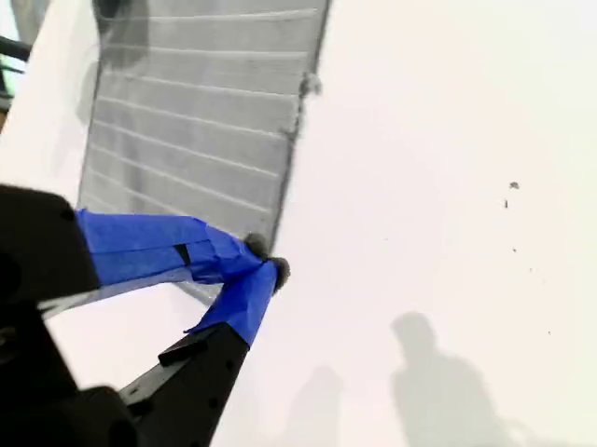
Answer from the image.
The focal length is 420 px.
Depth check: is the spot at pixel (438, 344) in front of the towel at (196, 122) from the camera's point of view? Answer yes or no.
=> Yes.
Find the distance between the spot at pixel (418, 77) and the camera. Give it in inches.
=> About 9.2 in.
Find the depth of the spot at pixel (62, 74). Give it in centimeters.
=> About 57.1 cm.
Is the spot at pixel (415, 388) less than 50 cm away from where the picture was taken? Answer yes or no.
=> Yes.
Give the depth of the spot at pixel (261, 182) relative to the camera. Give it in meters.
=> About 0.302 m.
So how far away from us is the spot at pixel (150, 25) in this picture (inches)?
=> About 16.8 in.
